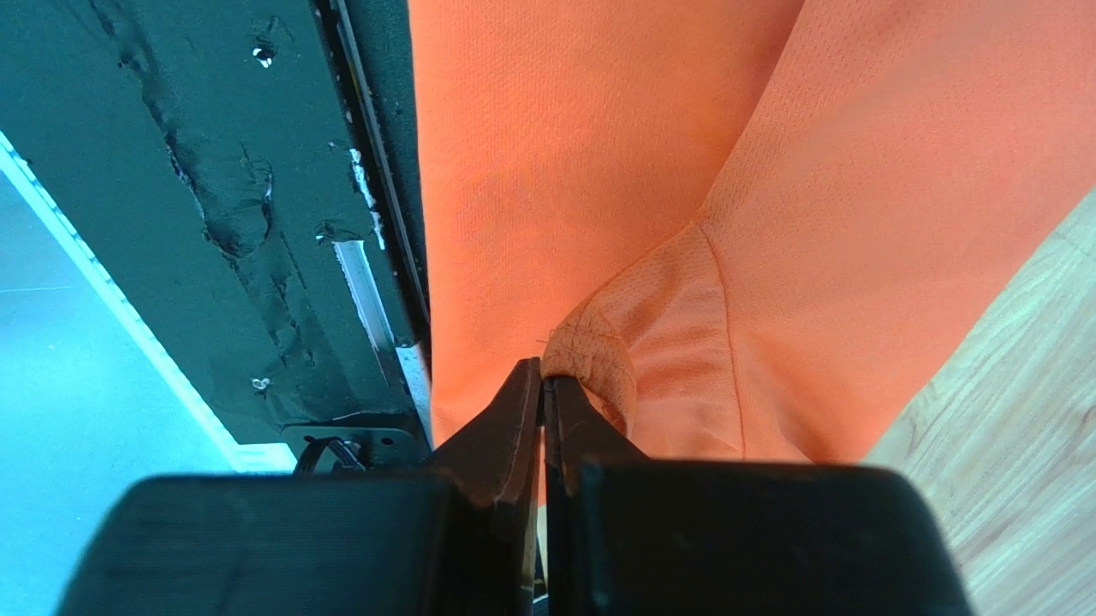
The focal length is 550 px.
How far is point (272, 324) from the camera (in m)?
0.233
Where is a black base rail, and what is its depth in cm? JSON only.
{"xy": [219, 192], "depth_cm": 19.0}
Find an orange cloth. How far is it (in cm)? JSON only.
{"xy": [798, 192], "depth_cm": 17.4}
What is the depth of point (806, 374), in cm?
21.2
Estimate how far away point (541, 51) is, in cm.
15.6
